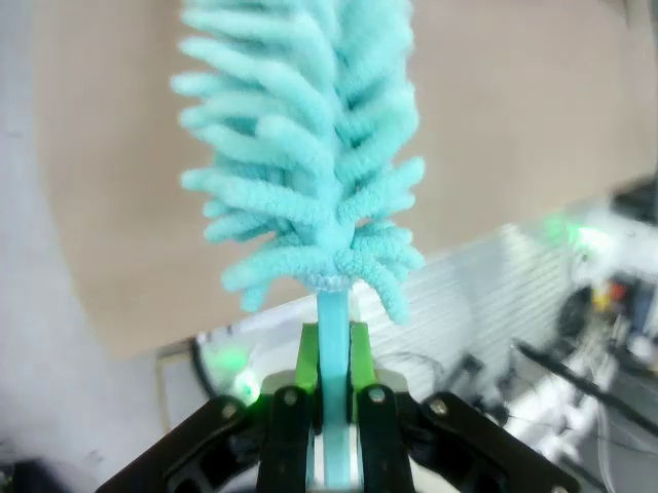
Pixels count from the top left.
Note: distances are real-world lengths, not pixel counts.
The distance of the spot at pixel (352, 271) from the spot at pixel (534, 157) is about 19.3 in.
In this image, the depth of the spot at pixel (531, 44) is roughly 16.3 in.
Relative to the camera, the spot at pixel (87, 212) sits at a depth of 10.1 in.
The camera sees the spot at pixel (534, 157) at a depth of 18.8 in.
